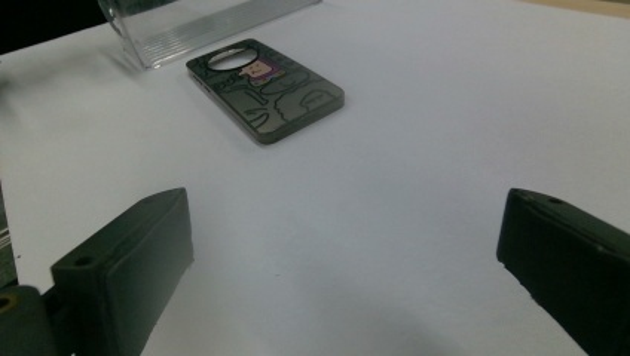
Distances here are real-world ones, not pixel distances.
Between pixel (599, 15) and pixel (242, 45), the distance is 35 centimetres.
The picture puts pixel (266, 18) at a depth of 39 centimetres.
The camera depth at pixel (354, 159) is 21 centimetres.
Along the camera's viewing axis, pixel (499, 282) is 14 centimetres out.
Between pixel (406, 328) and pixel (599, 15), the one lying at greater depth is pixel (599, 15).
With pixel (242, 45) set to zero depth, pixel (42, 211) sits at -12 centimetres.
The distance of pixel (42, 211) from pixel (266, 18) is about 31 centimetres.
